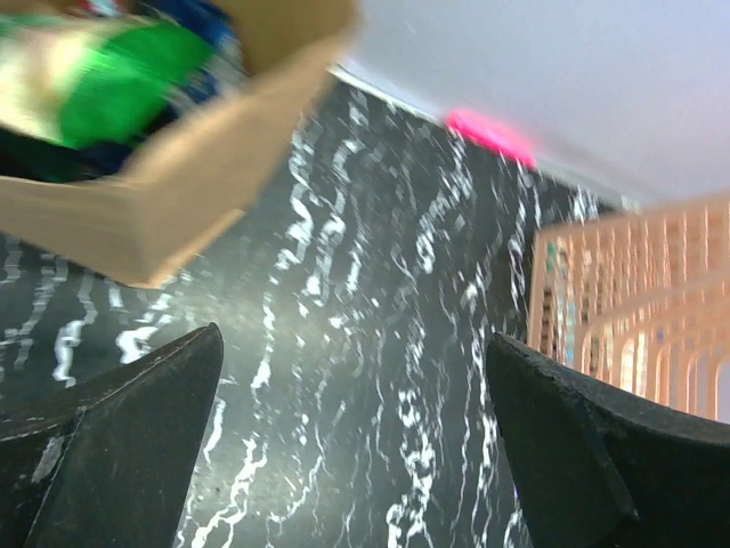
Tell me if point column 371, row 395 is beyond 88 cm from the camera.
no
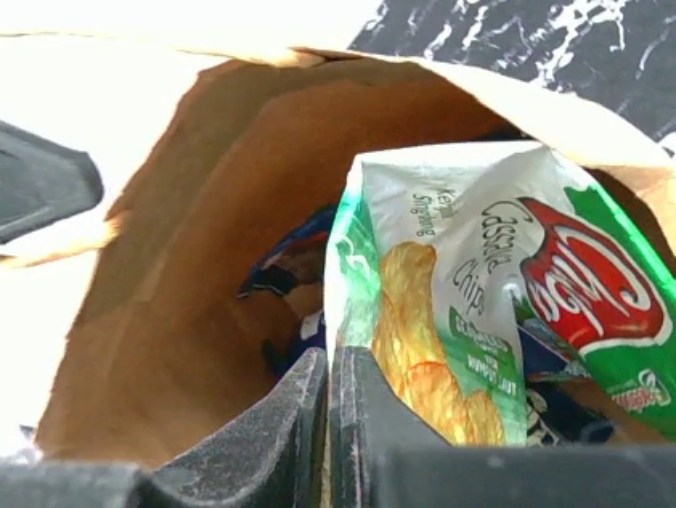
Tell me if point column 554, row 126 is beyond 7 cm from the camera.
yes
